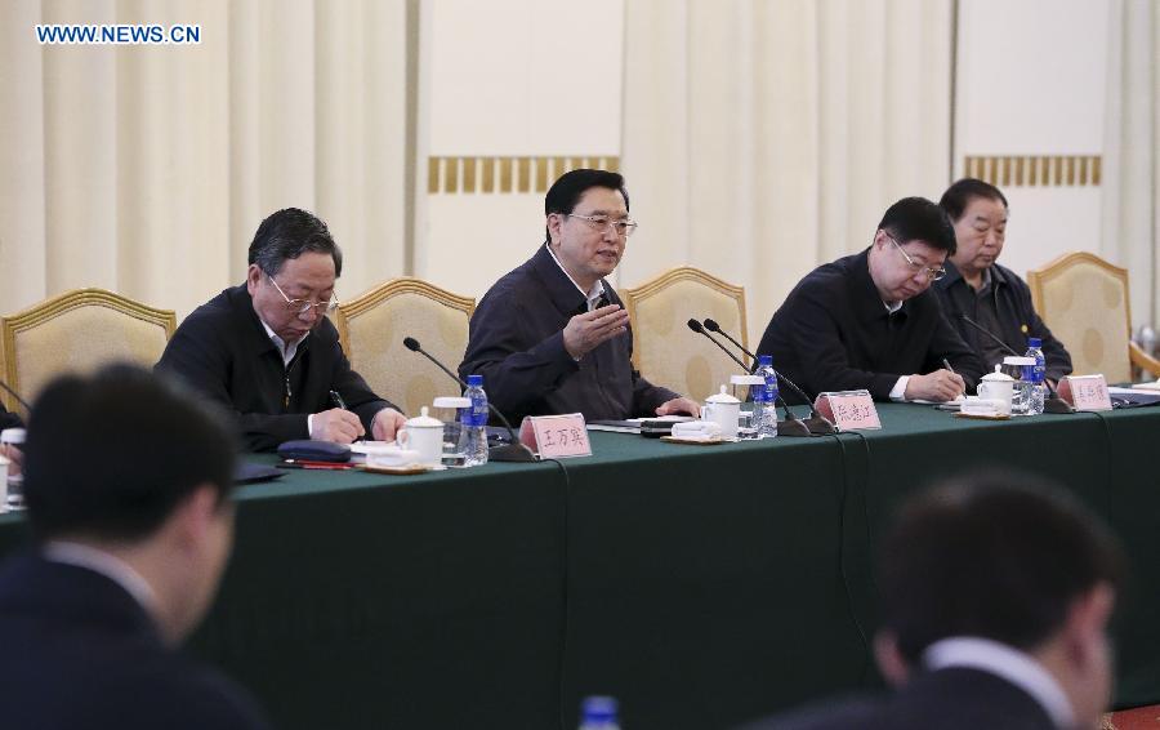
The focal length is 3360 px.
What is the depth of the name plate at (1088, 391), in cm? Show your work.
Edges: (1057, 392), (1109, 392)
Physical span parallel to the image plane ≈ 12.0 cm
Span in pixels = 1109 − 1057 = 52 px
Depth = focal length × physical span ÷ span in pixels = 3360 × 12.0 ÷ 52 = 775.4 cm
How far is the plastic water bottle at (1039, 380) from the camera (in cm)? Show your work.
Edges: (1033, 337), (1043, 412)
Physical span parallel to the image plane ≈ 17.4 cm
Span in pixels = √((1043 − 1033)² + (412 − 337)²) = 76 px
Depth = focal length × physical span ÷ span in pixels = 3360 × 17.4 ÷ 76 = 769.3 cm
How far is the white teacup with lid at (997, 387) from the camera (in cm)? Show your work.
Edges: (999, 364), (1008, 415)
Physical span parallel to the image plane ≈ 11.7 cm
Span in pixels = √((1008 − 999)² + (415 − 364)²) = 52 px
Depth = focal length × physical span ÷ span in pixels = 3360 × 11.7 ÷ 52 = 756.0 cm
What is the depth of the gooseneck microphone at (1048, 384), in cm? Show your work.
Edges: (966, 315), (1062, 412)
Physical span parallel to the image plane ≈ 30.8 cm
Span in pixels = √((1062 − 966)² + (412 − 315)²) = 136 px
Depth = focal length × physical span ÷ span in pixels = 3360 × 30.8 ÷ 136 = 760.9 cm
